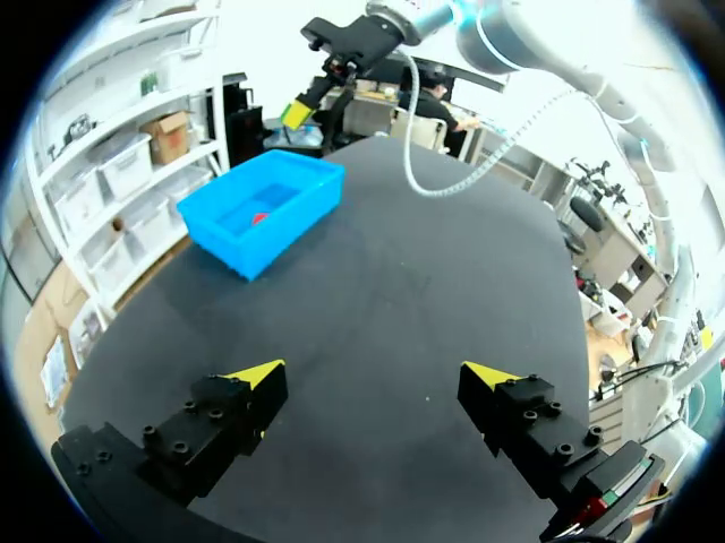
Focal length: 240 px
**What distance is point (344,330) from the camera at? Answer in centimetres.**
Approx. 25.4 cm.

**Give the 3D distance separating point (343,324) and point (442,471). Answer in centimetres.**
Approx. 19.1 cm.

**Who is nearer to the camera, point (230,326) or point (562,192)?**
Point (230,326).

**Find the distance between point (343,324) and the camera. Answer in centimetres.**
Approx. 25.9 cm.

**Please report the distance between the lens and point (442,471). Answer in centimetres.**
Approx. 16.5 cm.

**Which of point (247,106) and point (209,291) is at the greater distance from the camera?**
Point (247,106).

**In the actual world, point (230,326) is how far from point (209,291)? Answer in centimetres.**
Approx. 6.6 cm.

